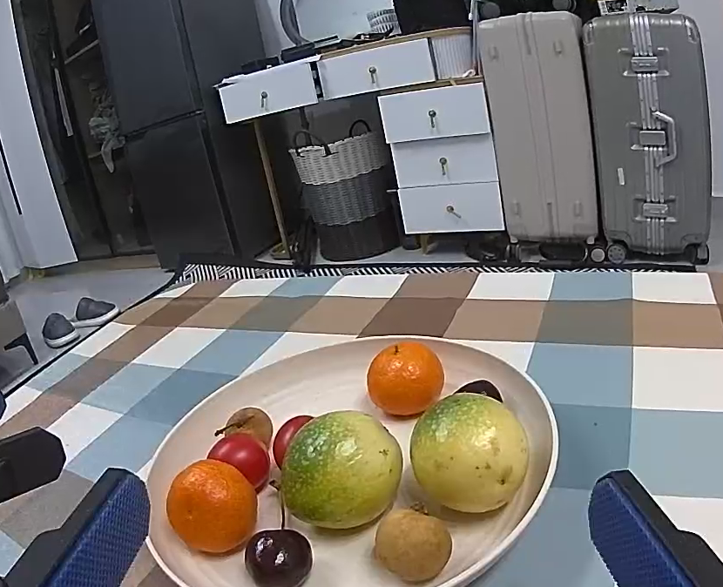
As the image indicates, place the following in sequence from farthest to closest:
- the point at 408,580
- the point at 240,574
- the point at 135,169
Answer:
the point at 135,169 > the point at 240,574 > the point at 408,580

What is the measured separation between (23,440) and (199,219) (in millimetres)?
2388

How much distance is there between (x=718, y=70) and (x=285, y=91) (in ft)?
5.590

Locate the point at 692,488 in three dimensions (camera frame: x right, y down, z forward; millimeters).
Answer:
(160, 91, 209)

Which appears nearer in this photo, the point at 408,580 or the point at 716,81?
the point at 408,580

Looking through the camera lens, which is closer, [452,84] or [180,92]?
[452,84]

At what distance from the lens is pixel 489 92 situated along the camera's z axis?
5.307ft

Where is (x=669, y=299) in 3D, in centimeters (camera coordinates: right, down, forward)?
(24.8, 0.1, 38.1)

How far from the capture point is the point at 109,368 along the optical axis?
0.471 metres

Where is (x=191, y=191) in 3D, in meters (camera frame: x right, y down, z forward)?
(-0.780, -0.476, 2.345)

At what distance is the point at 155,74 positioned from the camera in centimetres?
217.5

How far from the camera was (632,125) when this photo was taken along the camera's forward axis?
1436 millimetres

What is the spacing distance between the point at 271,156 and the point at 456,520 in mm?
2228

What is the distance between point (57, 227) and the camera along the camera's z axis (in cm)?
312.4

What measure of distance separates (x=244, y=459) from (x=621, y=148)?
1597mm

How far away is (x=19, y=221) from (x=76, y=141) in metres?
0.997

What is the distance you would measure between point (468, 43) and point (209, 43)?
3.879 feet

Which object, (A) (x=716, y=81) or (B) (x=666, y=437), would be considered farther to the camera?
(A) (x=716, y=81)

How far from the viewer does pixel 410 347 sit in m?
0.316

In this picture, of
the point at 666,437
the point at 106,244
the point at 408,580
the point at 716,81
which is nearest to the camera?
the point at 408,580

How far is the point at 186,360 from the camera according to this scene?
446 millimetres

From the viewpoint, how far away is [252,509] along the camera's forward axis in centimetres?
23.4

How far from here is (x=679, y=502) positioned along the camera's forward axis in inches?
8.04
